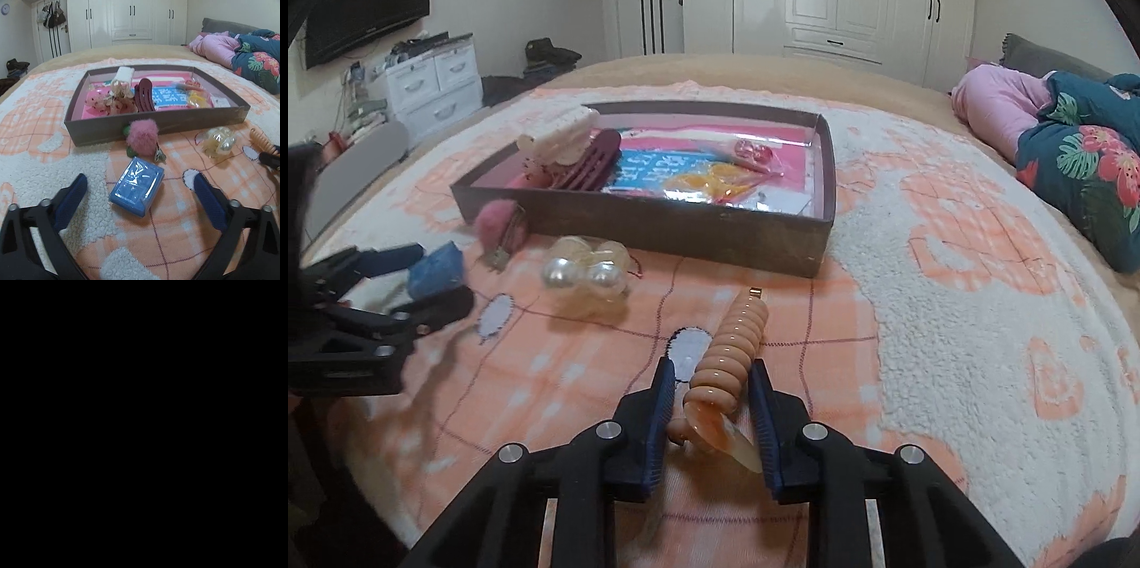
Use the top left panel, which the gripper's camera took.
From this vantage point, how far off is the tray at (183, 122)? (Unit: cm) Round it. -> It's roughly 17 centimeters from the lens.
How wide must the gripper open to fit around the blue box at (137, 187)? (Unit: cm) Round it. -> The blue box at (137, 187): about 3 centimeters.
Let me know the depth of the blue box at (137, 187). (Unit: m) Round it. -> The depth is 0.10 meters.
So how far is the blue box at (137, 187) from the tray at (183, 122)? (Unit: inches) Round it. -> About 4 inches, straight-line.
